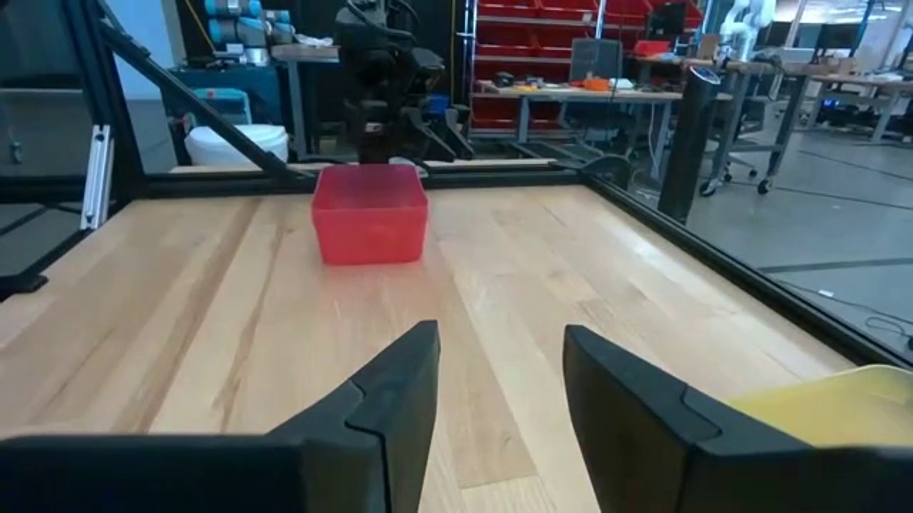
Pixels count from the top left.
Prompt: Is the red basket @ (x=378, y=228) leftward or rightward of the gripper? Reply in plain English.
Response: Left, no doubt.

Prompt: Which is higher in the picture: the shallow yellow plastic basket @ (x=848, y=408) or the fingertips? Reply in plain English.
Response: The fingertips are higher in the picture.

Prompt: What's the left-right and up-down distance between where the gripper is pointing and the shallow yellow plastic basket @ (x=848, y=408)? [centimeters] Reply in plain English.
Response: Shift it 21.9 cm to the right and 12.2 cm down.

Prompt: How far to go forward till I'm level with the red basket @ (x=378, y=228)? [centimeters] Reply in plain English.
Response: Close to 37.9 cm.

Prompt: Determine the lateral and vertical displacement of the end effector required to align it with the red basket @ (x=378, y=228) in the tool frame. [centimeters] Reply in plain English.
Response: The sideways and vertical offset from the gripper's axis to the red basket @ (x=378, y=228) is 9.9 cm to the left and 8.7 cm down.

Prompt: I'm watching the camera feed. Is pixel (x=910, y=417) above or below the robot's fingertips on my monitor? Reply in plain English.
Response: In the 2D image, pixel (x=910, y=417) is below the robot's fingertips.

